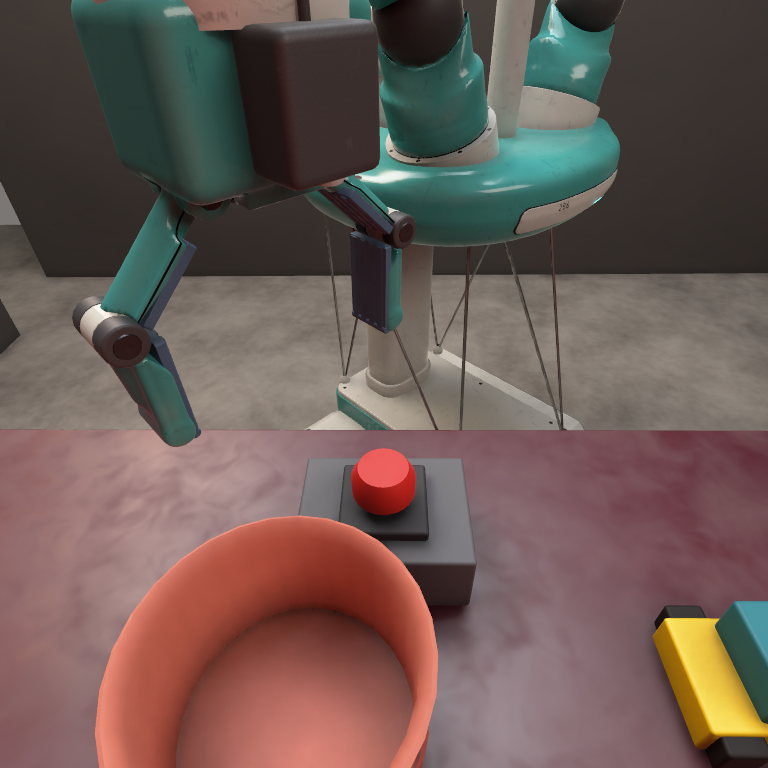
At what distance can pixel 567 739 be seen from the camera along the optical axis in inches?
9.48

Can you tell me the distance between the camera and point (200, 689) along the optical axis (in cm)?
25.2

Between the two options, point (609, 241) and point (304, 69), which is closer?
point (304, 69)

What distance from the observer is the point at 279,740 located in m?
0.238

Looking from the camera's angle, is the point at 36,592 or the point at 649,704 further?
the point at 36,592

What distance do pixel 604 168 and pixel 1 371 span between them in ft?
6.324

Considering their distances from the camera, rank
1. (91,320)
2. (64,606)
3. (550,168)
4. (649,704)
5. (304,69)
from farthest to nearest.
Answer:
(550,168) → (64,606) → (649,704) → (91,320) → (304,69)

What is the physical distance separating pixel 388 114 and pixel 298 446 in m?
0.479

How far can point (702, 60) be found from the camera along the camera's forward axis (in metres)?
1.703

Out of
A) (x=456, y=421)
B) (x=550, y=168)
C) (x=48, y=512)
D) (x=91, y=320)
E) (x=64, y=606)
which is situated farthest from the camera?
(x=456, y=421)

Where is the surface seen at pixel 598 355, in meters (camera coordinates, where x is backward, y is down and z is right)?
(-1.739, -0.099, 0.744)

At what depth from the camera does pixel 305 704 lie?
0.250 meters

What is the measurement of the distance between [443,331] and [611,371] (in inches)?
23.33

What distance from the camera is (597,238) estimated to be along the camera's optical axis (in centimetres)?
210.4

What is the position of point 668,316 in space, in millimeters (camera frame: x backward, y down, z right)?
(-1929, -260, 1095)

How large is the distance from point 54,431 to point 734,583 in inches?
19.69

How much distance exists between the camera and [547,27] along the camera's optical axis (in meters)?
0.795

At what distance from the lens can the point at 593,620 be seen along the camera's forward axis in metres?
0.285

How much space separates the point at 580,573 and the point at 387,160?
0.586 m

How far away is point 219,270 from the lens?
2228 millimetres

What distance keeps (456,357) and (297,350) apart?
1.997ft

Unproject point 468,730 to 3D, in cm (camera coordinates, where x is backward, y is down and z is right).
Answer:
(-24.4, 16.9, 4.1)

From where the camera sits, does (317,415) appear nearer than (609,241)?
Yes
